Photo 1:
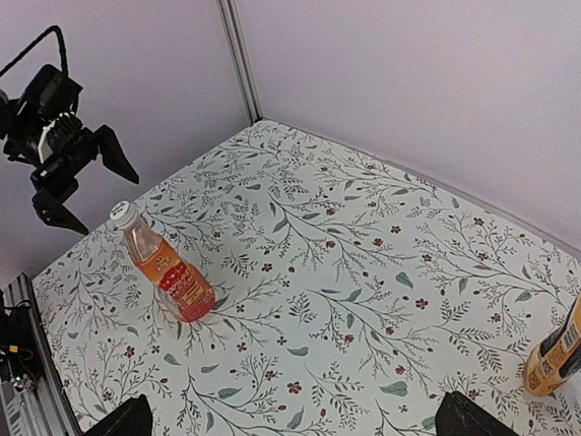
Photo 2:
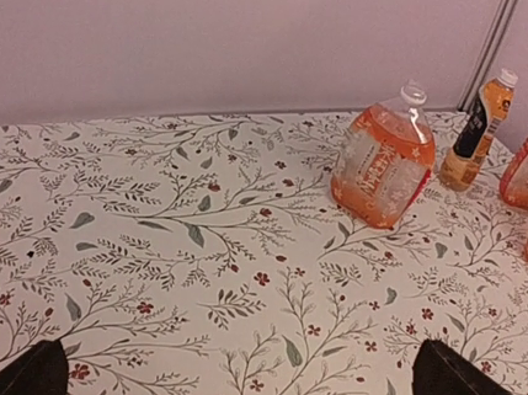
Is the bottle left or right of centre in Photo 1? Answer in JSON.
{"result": "left"}
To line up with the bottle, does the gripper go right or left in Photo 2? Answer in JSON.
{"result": "right"}
